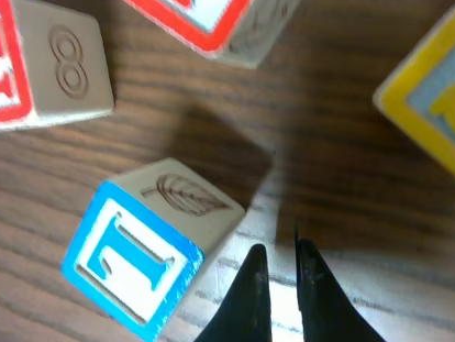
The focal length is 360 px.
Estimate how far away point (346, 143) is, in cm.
9.8
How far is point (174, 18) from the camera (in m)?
0.07
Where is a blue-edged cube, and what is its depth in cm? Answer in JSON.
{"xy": [159, 220], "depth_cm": 8.0}
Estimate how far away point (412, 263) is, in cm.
9.7
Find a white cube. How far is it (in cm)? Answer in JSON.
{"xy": [15, 52], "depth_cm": 8.3}
